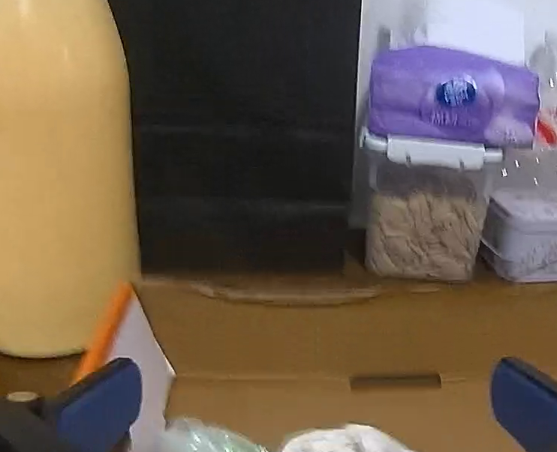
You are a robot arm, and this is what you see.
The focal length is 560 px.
[INFO] far object point column 300, row 145 vs point column 87, row 228: Point column 300, row 145.
[INFO] far object point column 426, row 354 vs point column 368, row 154: Point column 368, row 154.
[INFO] point column 380, row 196 distance to camera: 46 centimetres.
